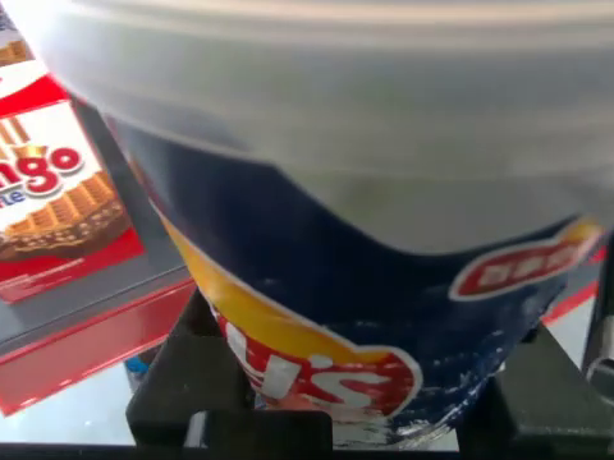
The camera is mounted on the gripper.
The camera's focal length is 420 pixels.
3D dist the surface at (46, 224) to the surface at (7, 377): 3.9 inches
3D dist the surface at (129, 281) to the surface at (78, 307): 1.4 inches
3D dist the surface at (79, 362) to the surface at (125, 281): 2.4 inches
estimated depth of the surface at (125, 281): 11.3 inches
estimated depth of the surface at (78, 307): 10.8 inches
